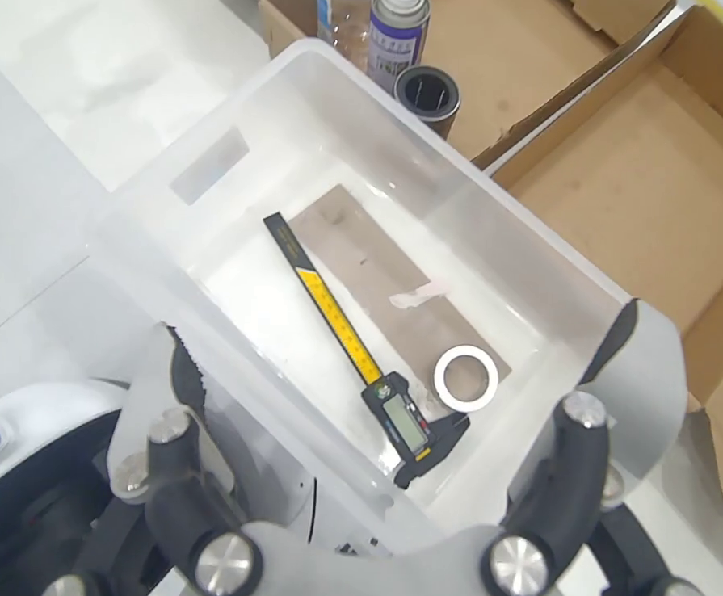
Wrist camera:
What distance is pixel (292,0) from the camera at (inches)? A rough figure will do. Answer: 13 in
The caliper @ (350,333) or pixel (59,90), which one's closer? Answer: the caliper @ (350,333)
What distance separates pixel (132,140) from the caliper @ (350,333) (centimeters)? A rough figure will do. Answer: 26 cm
